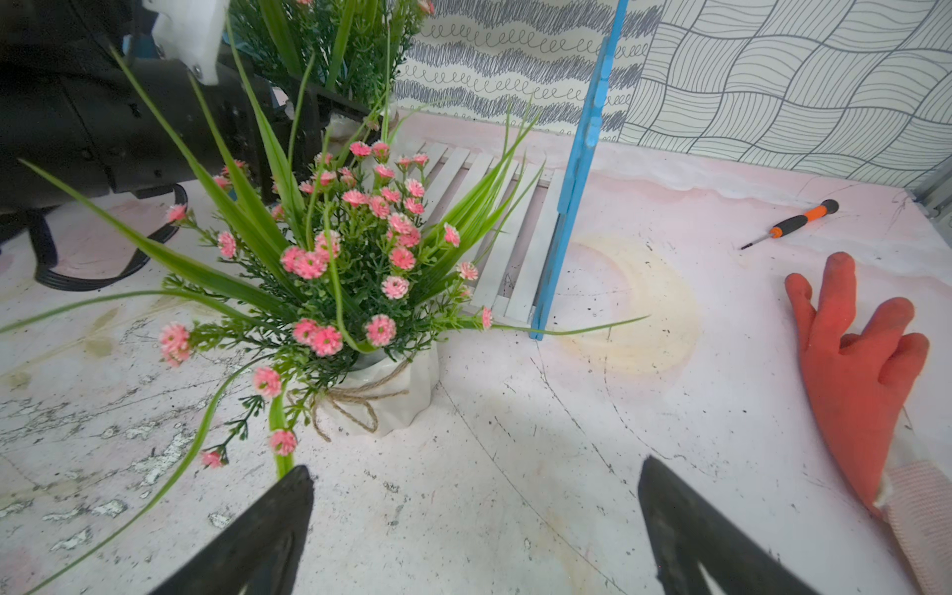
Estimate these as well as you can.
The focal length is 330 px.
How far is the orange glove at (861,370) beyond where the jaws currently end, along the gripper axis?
roughly 13.0 cm
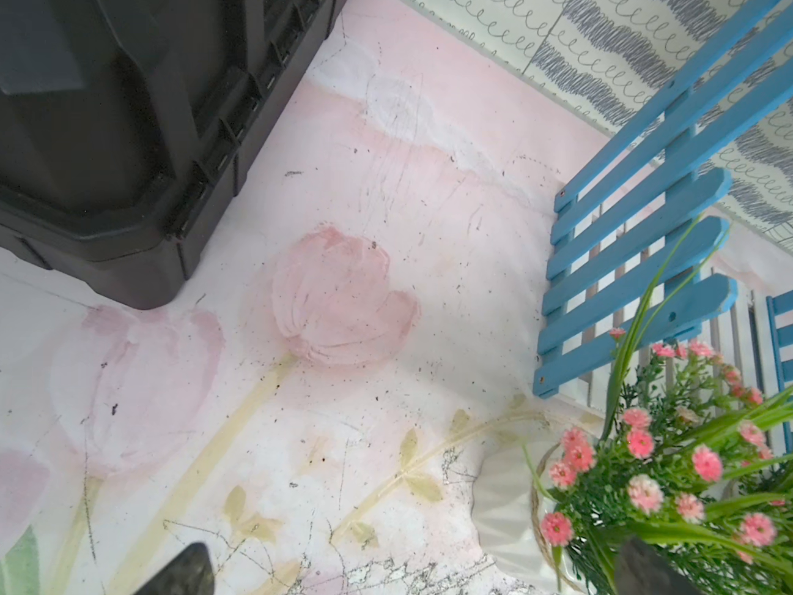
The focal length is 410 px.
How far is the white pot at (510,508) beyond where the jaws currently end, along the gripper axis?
roughly 11.5 cm
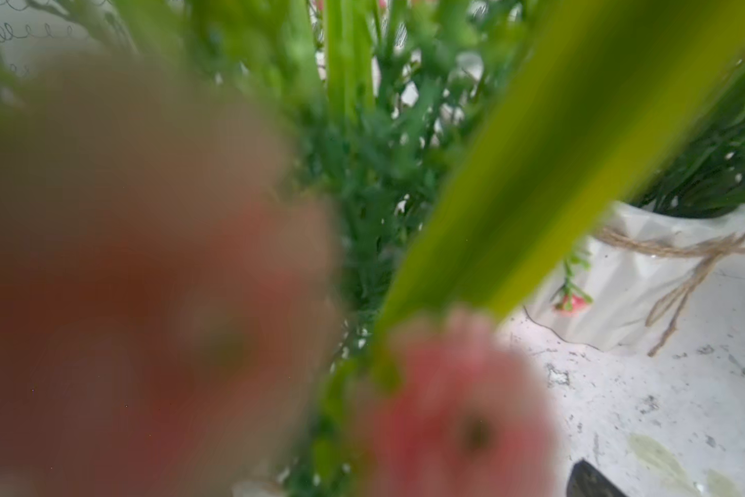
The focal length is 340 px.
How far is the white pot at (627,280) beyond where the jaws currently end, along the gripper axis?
roughly 7.3 cm
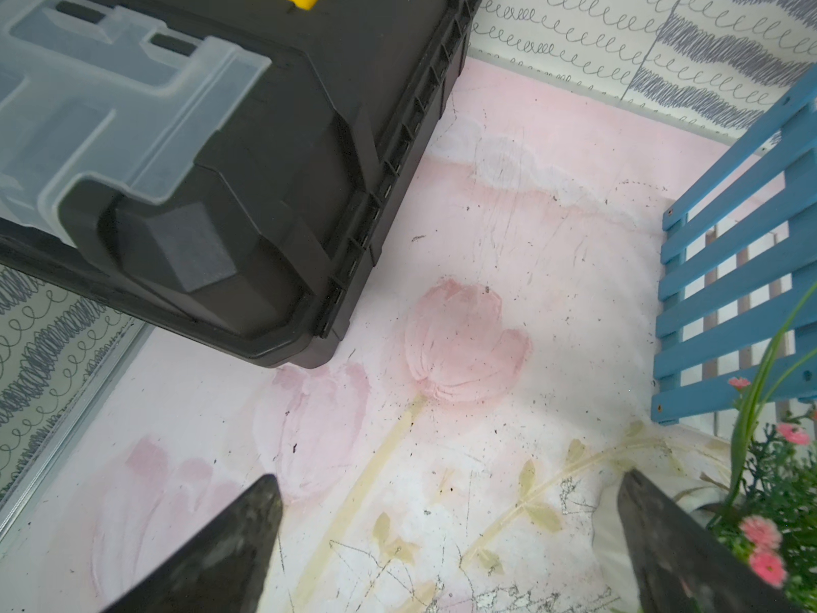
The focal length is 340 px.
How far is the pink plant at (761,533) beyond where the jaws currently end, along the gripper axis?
roughly 0.9 cm
